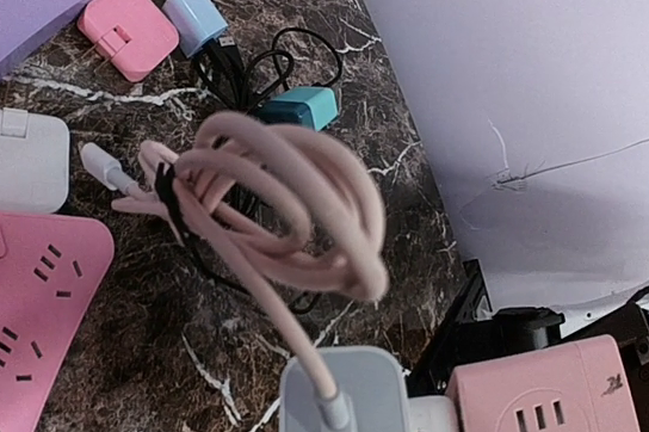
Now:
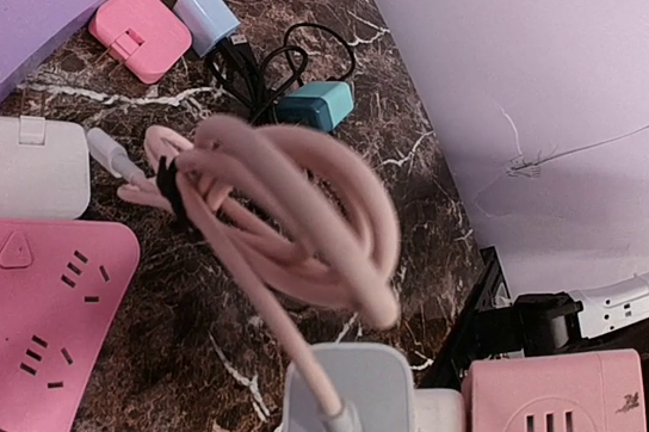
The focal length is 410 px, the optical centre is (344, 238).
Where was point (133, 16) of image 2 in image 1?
[121, 13]
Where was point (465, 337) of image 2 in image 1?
[445, 348]
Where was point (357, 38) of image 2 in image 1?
[347, 46]
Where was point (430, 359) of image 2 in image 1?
[407, 370]
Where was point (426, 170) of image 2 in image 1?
[411, 180]
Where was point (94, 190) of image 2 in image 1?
[73, 185]
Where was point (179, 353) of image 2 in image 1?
[151, 353]
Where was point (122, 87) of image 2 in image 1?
[106, 84]
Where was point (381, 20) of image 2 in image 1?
[372, 29]
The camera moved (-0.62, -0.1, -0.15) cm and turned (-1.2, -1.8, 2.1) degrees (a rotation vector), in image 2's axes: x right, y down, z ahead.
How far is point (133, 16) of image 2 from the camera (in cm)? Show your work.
Same point in image 1: (121, 13)
Lens distortion: too large to triangulate
Estimated depth ≈ 21.5 cm
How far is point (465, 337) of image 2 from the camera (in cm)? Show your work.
Same point in image 1: (445, 348)
Lens distortion: too large to triangulate
Estimated depth ≈ 50.4 cm
